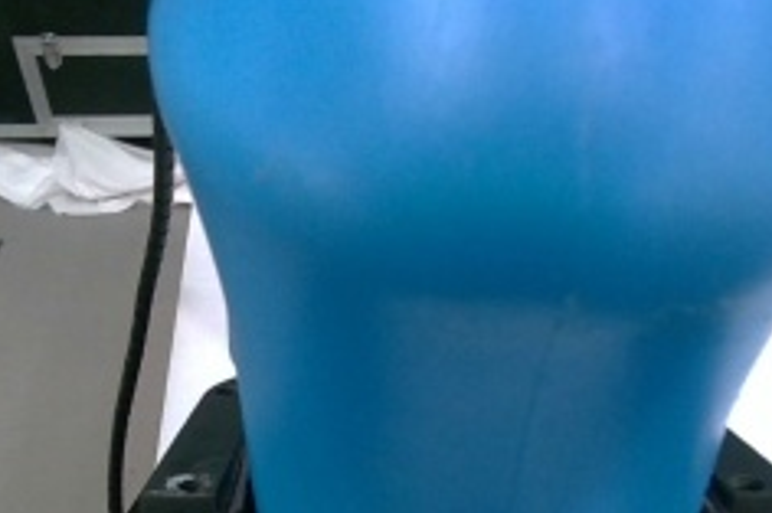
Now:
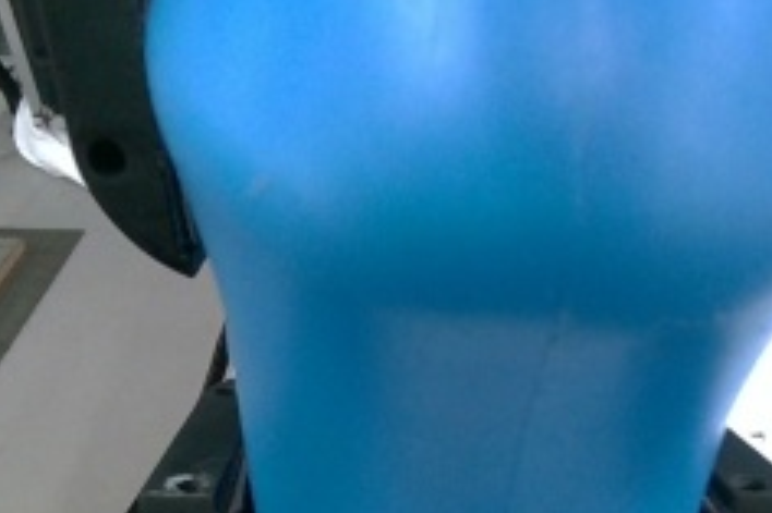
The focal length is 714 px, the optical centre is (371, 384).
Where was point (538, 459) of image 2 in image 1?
moved
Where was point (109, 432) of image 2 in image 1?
[42, 441]
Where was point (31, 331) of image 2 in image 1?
out of view
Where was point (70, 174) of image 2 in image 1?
out of view
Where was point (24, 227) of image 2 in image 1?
out of view
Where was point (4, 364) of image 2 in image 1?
out of view
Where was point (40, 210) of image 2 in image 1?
out of view
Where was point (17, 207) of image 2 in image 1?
out of view
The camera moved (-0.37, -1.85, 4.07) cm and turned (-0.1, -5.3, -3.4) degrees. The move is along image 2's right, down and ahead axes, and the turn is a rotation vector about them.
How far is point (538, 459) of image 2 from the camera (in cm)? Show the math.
In image 1: it moved, so can't triangulate
Depth by eye ≈ 5.4 cm
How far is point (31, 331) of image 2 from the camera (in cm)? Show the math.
In image 1: out of view, so can't triangulate
Depth by eye ≈ 145.9 cm
